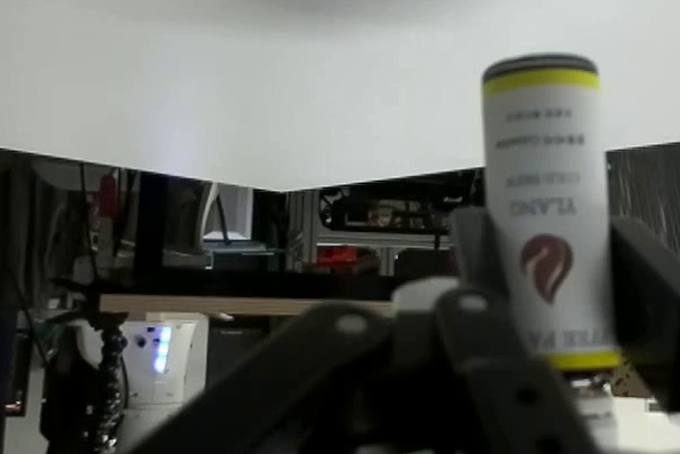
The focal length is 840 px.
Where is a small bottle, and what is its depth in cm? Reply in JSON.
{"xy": [544, 148], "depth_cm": 15.7}
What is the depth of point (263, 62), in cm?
25.4
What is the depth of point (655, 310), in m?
0.144
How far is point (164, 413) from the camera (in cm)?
146.6
